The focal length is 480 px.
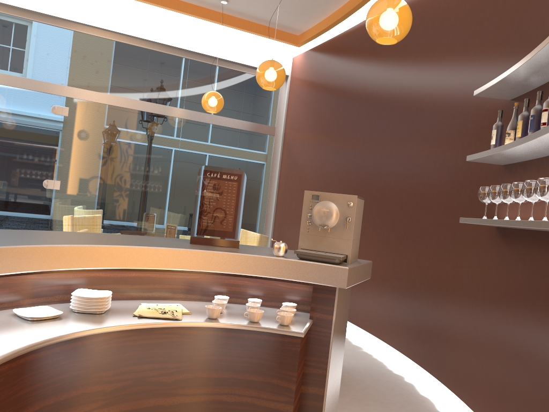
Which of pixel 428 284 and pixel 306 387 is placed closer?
pixel 306 387

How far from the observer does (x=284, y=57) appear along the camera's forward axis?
773 cm

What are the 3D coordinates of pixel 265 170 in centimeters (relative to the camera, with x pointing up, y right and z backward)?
(57, -15, -777)

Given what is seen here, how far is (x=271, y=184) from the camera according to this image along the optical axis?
7816 mm

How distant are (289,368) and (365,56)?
4.72m

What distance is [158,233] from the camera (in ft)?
23.1

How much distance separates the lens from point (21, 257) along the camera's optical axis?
1.70 m

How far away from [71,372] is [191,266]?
0.69 m

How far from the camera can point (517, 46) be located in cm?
322

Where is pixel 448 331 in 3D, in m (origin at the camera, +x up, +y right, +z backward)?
(-0.99, 1.37, -3.76)

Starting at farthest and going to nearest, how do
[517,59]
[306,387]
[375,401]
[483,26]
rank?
[483,26] → [375,401] → [517,59] → [306,387]

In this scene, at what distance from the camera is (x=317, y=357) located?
7.48 feet

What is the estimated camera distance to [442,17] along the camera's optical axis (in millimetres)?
4441

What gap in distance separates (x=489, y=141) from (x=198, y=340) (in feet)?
8.50

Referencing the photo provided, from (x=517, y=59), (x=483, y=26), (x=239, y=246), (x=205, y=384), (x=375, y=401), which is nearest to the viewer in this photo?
(x=205, y=384)

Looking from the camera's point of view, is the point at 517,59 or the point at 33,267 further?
the point at 517,59

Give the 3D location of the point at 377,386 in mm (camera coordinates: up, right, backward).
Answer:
(-1449, 829, -3819)

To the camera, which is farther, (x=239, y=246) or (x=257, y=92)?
(x=257, y=92)

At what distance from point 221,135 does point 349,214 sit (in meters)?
5.33

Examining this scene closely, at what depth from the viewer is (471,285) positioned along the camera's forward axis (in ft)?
11.4

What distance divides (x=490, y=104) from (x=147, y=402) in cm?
305

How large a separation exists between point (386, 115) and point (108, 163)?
3.87m

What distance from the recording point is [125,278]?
7.36ft
